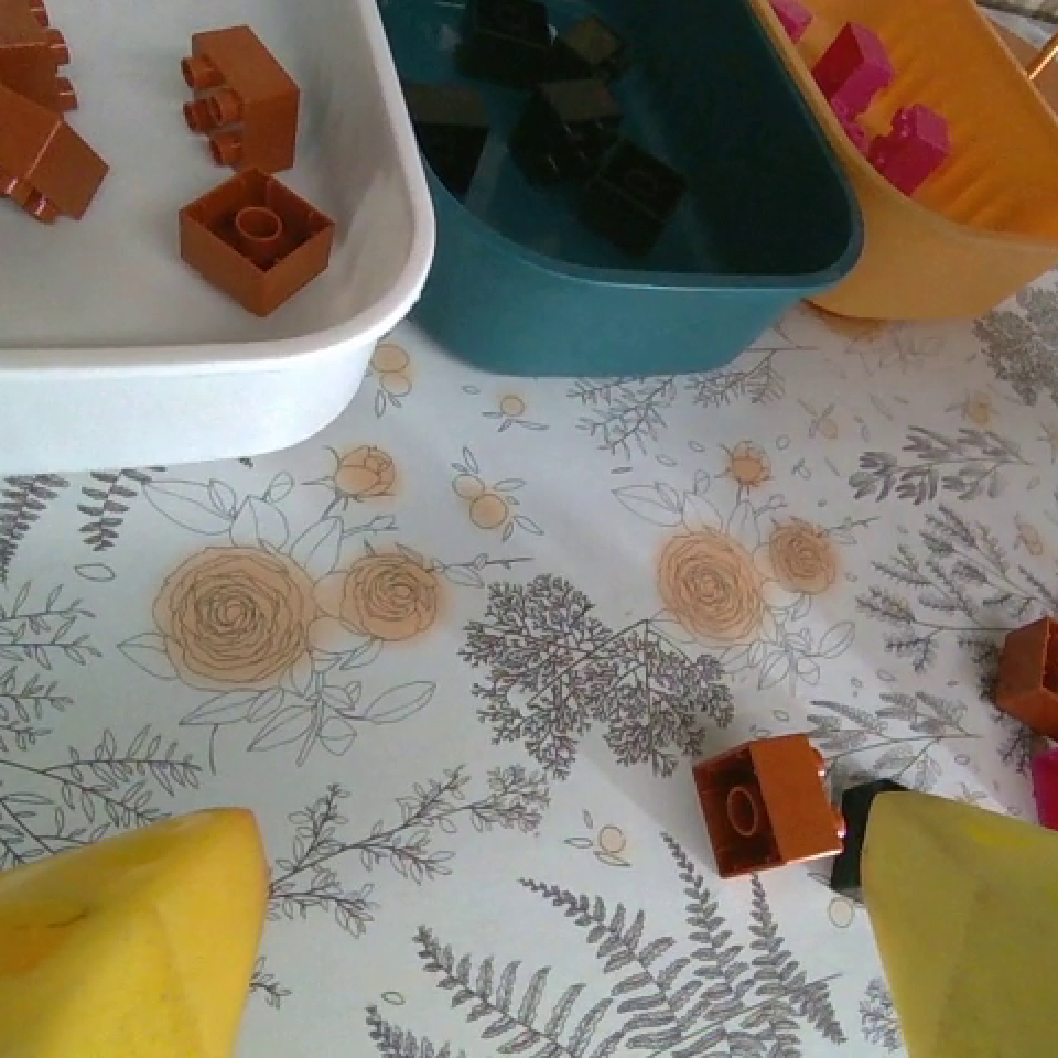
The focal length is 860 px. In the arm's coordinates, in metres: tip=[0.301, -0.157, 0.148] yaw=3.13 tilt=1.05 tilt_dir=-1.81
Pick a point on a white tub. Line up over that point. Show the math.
White tub: pixel (91, 353)
Where the gripper would land: (362, 956)
Gap right in the picture ≈ -0.076 m
Gap up in the picture ≈ 0.101 m
Picture right, in the arm's axes = (cos(yaw), sin(yaw)) = (cos(3.13), sin(3.13)) = (-1.000, 0.012)
Picture up, in the arm's axes = (-sin(yaw), cos(yaw)) = (-0.012, -1.000)
Move = gap right * picture right + gap up * picture up = -0.076 * (-1.000, 0.012) + 0.101 * (-0.012, -1.000) = (0.075, -0.102) m
Target = tip + move = (0.301, -0.157) + (0.075, -0.102) = (0.376, -0.259) m
Distance to move = sqrt(0.075^2 + (-0.102)^2) = 0.127 m
Already lined up (within 0.02 m)? 0.127 >= 0.02, so no
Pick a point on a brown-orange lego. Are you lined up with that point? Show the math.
Brown-orange lego: pixel (768, 810)
Where the gripper would land: (362, 956)
Gap right in the picture ≈ 0.094 m
Gap up in the picture ≈ 0.033 m
Picture right, in the arm's axes = (cos(yaw), sin(yaw)) = (cos(3.13), sin(3.13)) = (-1.000, 0.012)
Picture up, in the arm's axes = (-sin(yaw), cos(yaw)) = (-0.012, -1.000)
Move = gap right * picture right + gap up * picture up = 0.094 * (-1.000, 0.012) + 0.033 * (-0.012, -1.000) = (-0.094, -0.032) m
Target = tip + move = (0.301, -0.157) + (-0.094, -0.032) = (0.207, -0.189) m
Distance to move = sqrt((-0.094)^2 + (-0.032)^2) = 0.099 m
Lined up (within 0.02 m)? 0.099 >= 0.02, so no
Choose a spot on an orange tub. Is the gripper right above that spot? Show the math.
Orange tub: pixel (1012, 203)
Where the gripper would land: (362, 956)
Gap right in the picture ≈ 0.267 m
Gap up in the picture ≈ 0.322 m
Picture right, in the arm's axes = (cos(yaw), sin(yaw)) = (cos(3.13), sin(3.13)) = (-1.000, 0.012)
Picture up, in the arm's axes = (-sin(yaw), cos(yaw)) = (-0.012, -1.000)
Move = gap right * picture right + gap up * picture up = 0.267 * (-1.000, 0.012) + 0.322 * (-0.012, -1.000) = (-0.271, -0.319) m
Target = tip + move = (0.301, -0.157) + (-0.271, -0.319) = (0.030, -0.476) m
Distance to move = sqrt((-0.271)^2 + (-0.319)^2) = 0.419 m
Lined up (within 0.02 m)? 0.419 >= 0.02, so no
